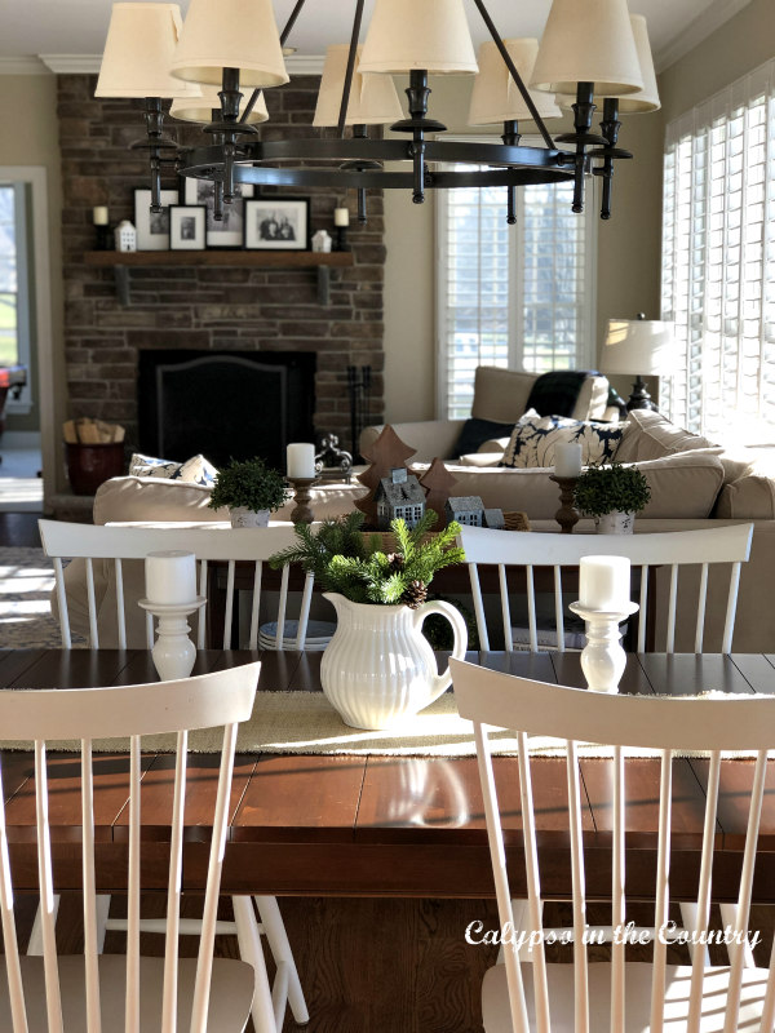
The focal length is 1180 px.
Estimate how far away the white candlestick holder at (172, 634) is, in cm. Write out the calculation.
Edge pixels: (172, 603), (172, 680)
Actual size ≈ 12.9 cm
Size in the image = 680 − 603 = 77 px
Distance from the camera = focal length × actual size ÷ size in the image = 1180 × 12.9 ÷ 77 = 197.7 cm
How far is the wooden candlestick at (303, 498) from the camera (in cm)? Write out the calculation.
Edge pixels: (302, 477), (302, 524)
Actual size ≈ 13.8 cm
Size in the image = 524 − 477 = 47 px
Distance from the camera = focal length × actual size ÷ size in the image = 1180 × 13.8 ÷ 47 = 346.5 cm
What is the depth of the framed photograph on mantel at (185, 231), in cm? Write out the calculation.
Edge pixels: (187, 206), (187, 250)
Actual size ≈ 28.8 cm
Size in the image = 250 − 206 = 44 px
Distance from the camera = focal length × actual size ÷ size in the image = 1180 × 28.8 ÷ 44 = 772.4 cm
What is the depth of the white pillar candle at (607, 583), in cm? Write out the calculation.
Edge pixels: (604, 555), (604, 611)
Actual size ≈ 8.3 cm
Size in the image = 611 − 555 = 56 px
Distance from the camera = focal length × actual size ÷ size in the image = 1180 × 8.3 ÷ 56 = 174.9 cm
